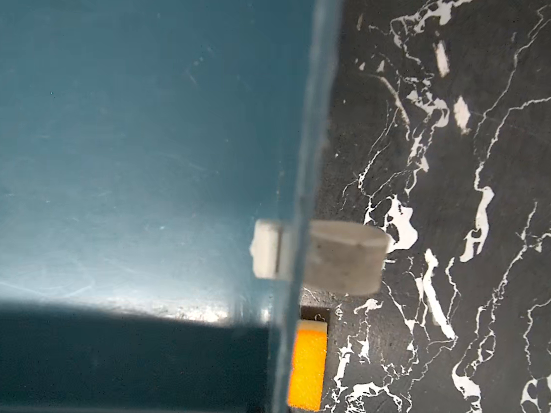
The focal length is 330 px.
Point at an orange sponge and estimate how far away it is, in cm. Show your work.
Pixel: (308, 368)
Edge pixels: (303, 409), (313, 320)
Size in the image = sqrt((313 - 303)**2 + (409 - 320)**2) = 90 px
True size ~ 7.4 cm
Depth = focal length * true size / size in the image = 330 * 7.4 / 90 = 27.1 cm
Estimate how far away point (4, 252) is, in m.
0.133
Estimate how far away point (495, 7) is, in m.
0.200
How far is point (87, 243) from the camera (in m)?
0.131
